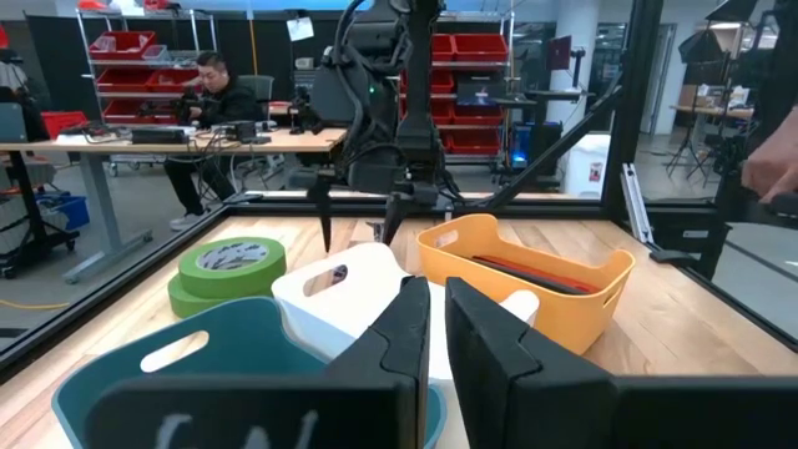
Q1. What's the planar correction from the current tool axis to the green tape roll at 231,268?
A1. left: 20.3 cm and down: 14.1 cm

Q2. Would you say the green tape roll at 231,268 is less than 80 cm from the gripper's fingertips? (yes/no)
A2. yes

